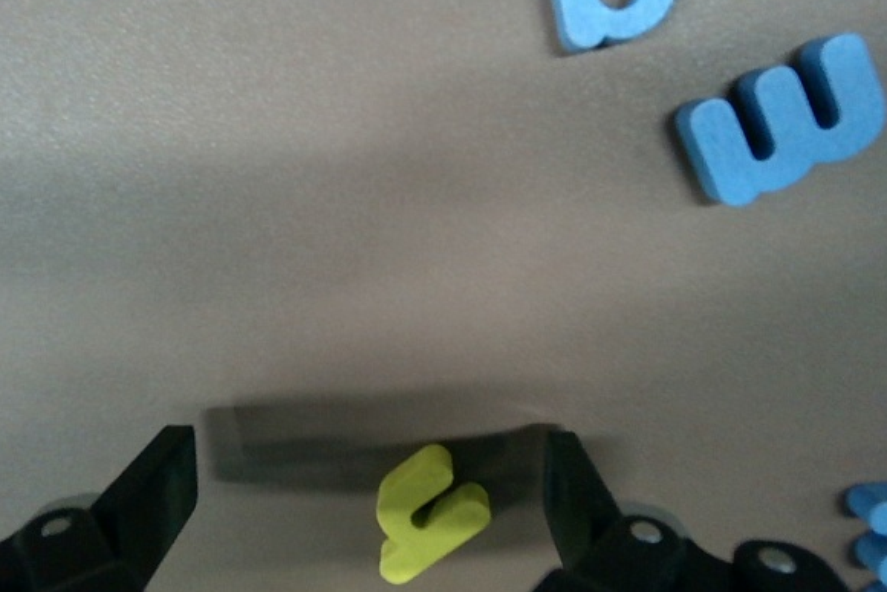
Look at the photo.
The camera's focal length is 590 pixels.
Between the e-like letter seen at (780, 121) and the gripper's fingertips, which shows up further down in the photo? The gripper's fingertips
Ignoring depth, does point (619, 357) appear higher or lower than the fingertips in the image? Higher
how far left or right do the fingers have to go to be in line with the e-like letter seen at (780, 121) Right by 9 centimetres
